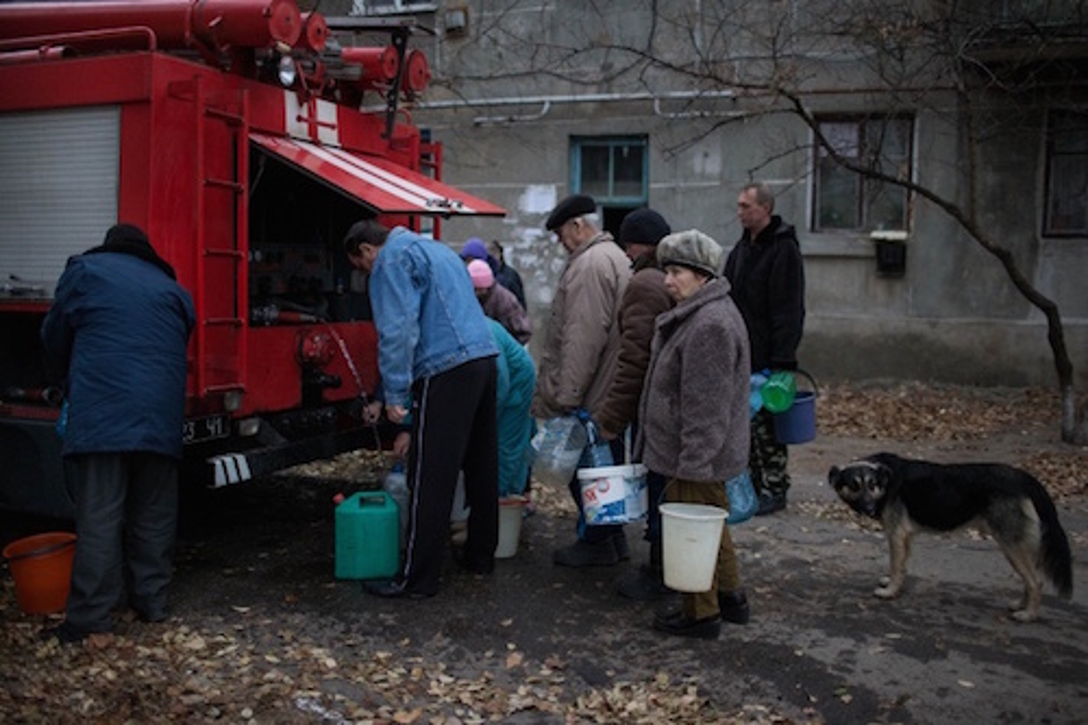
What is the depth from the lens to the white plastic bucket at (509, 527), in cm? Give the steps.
Edge pixels: (513, 496), (507, 559)
Actual size across the line of sight ~ 36.3 cm
Apparent size = sqrt((513 - 507)**2 + (559 - 496)**2) = 63 px
Focal length ~ 1060 px
Distance = focal length * actual size / apparent size = 1060 * 36.3 / 63 = 610.8 cm
